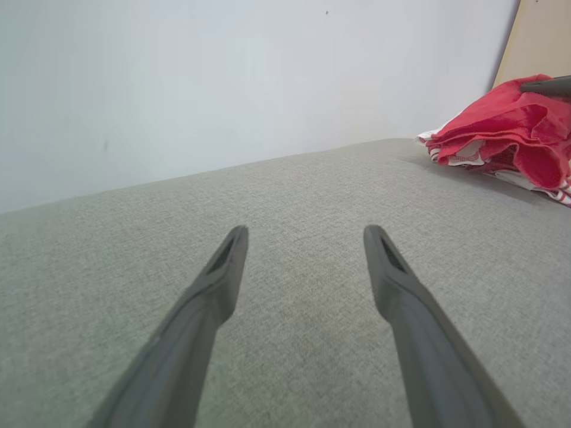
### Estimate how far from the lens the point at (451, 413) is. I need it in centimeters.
Estimated at 5.0 cm.

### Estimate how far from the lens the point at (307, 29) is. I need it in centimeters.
Estimated at 46.0 cm.

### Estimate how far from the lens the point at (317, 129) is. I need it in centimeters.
Estimated at 55.0 cm.

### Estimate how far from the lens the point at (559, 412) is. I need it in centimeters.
Estimated at 9.6 cm.

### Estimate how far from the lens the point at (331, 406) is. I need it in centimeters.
Estimated at 9.4 cm.

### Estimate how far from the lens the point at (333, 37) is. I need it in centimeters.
Estimated at 49.0 cm.

